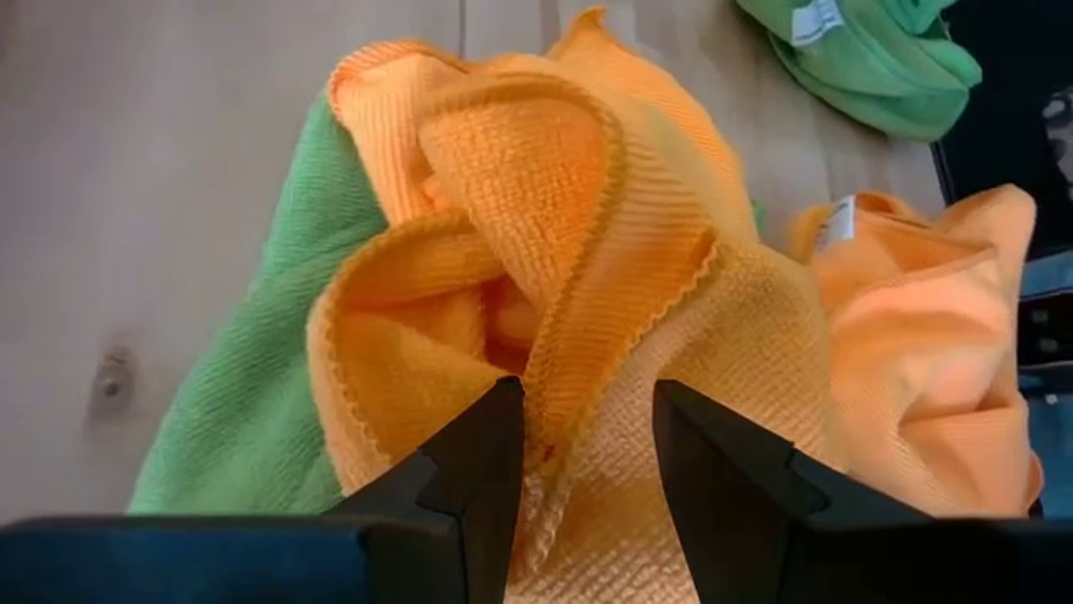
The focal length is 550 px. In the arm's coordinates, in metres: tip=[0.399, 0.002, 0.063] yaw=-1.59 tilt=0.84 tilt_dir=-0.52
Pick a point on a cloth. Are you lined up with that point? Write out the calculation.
Cloth: pixel (237, 460)
Going straight down, the gripper lands at: (591, 402)
Error right in the picture ~ -0.062 m
Error up in the picture ~ -0.010 m
Picture right, in the arm's axes = (cos(yaw), sin(yaw)) = (cos(-1.59), sin(-1.59)) = (-0.019, -1.000)
Picture up, in the arm's axes = (-sin(yaw), cos(yaw)) = (1.000, -0.019)
Move = error right * picture right + error up * picture up = -0.062 * (-0.019, -1.000) + (-0.010) * (1.000, -0.019) = (-0.009, 0.062) m
Target = tip + move = (0.399, 0.002) + (-0.009, 0.062) = (0.390, 0.064) m
Length of the move = sqrt((-0.009)**2 + 0.062**2) = 0.063 m
Lined up (within 0.02 m)? 0.063 >= 0.02, so no
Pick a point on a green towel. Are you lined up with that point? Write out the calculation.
Green towel: pixel (884, 66)
Going straight down, the gripper lands at: (591, 402)
Error right in the picture ~ 0.236 m
Error up in the picture ~ 0.225 m
Picture right, in the arm's axes = (cos(yaw), sin(yaw)) = (cos(-1.59), sin(-1.59)) = (-0.019, -1.000)
Picture up, in the arm's axes = (-sin(yaw), cos(yaw)) = (1.000, -0.019)
Move = error right * picture right + error up * picture up = 0.236 * (-0.019, -1.000) + 0.225 * (1.000, -0.019) = (0.221, -0.240) m
Target = tip + move = (0.399, 0.002) + (0.221, -0.240) = (0.620, -0.238) m
Length of the move = sqrt(0.221**2 + (-0.240)**2) = 0.326 m
Lined up (within 0.02 m)? 0.326 >= 0.02, so no
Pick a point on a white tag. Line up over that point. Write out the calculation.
White tag: pixel (835, 229)
Going straight down, the gripper lands at: (591, 402)
Error right in the picture ~ 0.149 m
Error up in the picture ~ 0.093 m
Picture right, in the arm's axes = (cos(yaw), sin(yaw)) = (cos(-1.59), sin(-1.59)) = (-0.019, -1.000)
Picture up, in the arm's axes = (-sin(yaw), cos(yaw)) = (1.000, -0.019)
Move = error right * picture right + error up * picture up = 0.149 * (-0.019, -1.000) + 0.093 * (1.000, -0.019) = (0.090, -0.151) m
Target = tip + move = (0.399, 0.002) + (0.090, -0.151) = (0.489, -0.149) m
Length of the move = sqrt(0.090**2 + (-0.151)**2) = 0.176 m
Lined up to begin with (within 0.02 m)? 0.176 >= 0.02, so no
